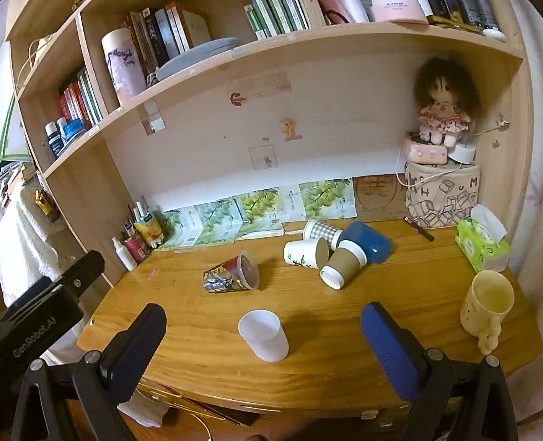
Question: How far from the camera would you say the surface at (467, 257) is (cm)? Digits only.
Answer: 38.0

Question: Does the photo show a white paper cup? Answer yes or no.
Answer: Yes

Question: Point to the checked cup. Write 'None' for anything that's not in the picture.
Answer: (318, 230)

Question: Checking: how far is the surface at (119, 247) from the surface at (451, 339) (cm)? Digits only.
Answer: 92.0

Question: Is the brown paper cup at (343, 267) nearer to the camera than the surface at (266, 102), or the other way round? Write 'None' for anything that's not in the picture.
Answer: brown paper cup at (343, 267)

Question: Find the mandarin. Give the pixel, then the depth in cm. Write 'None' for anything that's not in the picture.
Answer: None

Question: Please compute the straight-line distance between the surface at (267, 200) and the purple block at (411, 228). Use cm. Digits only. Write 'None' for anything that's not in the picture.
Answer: None

